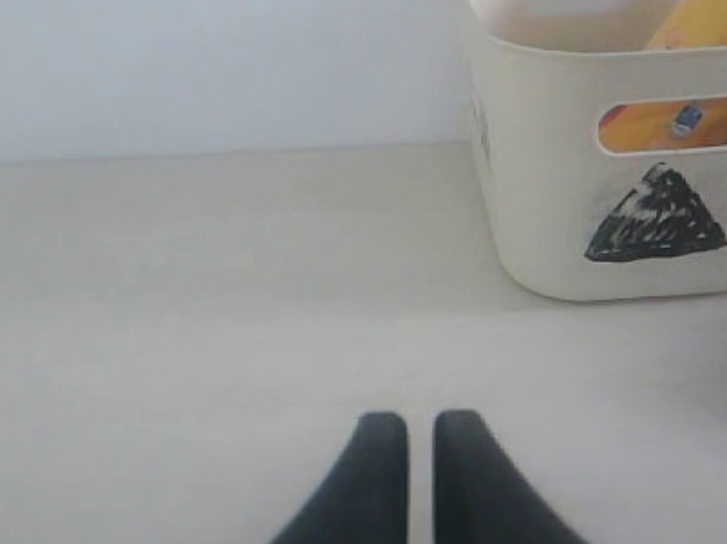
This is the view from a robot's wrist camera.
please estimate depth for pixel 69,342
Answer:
19.2 inches
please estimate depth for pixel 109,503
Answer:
15.0 inches
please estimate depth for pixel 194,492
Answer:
15.0 inches
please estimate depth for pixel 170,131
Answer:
27.0 inches
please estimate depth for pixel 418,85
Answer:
26.0 inches
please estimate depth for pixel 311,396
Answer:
16.8 inches
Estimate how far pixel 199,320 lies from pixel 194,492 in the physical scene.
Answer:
5.2 inches
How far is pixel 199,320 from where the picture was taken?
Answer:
19.4 inches
